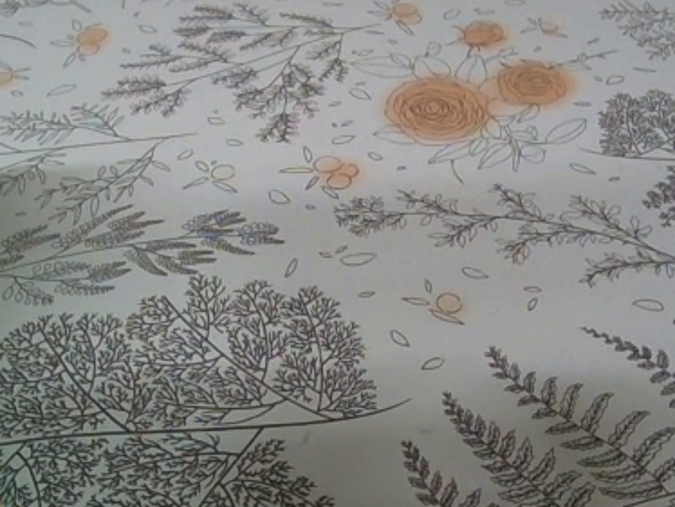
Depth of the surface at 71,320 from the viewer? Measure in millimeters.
210 mm
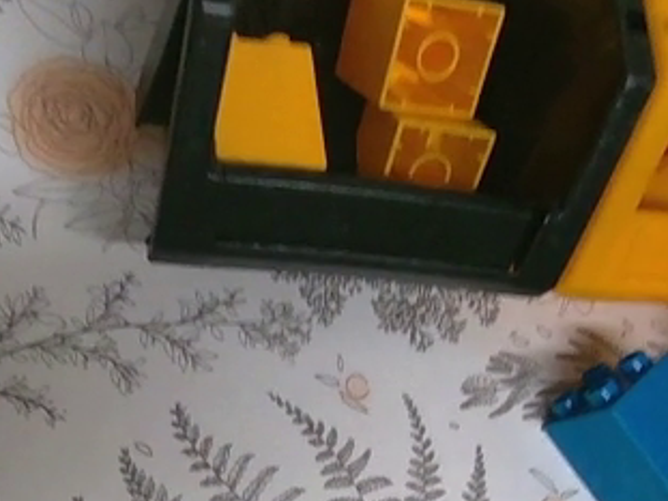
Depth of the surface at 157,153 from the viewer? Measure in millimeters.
255 mm
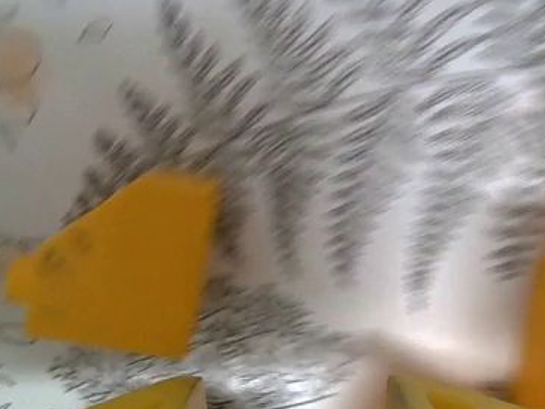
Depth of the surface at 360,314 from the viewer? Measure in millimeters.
137 mm
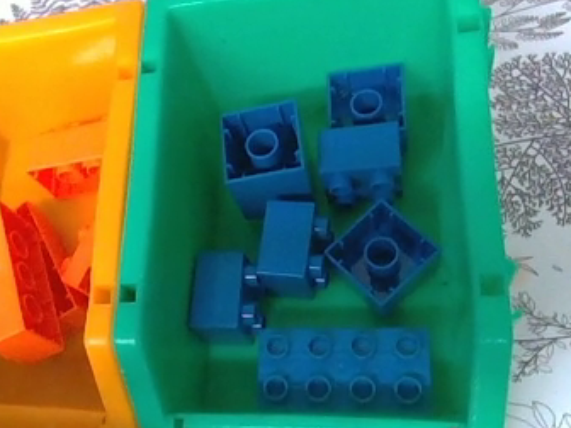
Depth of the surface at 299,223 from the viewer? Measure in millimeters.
262 mm
